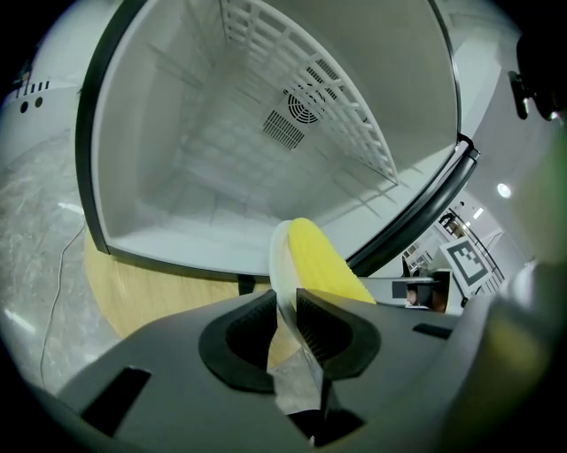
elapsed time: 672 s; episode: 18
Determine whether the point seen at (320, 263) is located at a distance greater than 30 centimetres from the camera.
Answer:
no
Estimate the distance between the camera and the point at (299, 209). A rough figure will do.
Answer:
About 40 centimetres.
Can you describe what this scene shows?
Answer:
A gripper with black finger pads is in front of an open, empty white compartment with a slatted white rack and dark edges. The compartment rests on a light wooden surface above a grey floor. Part of a bright room with ceiling lights and a black-and-white square marker is visible on the right.
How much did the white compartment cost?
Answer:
Can't tell from the photo.
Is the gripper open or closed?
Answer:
Nearly closed, around an object.
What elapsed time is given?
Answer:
672 s
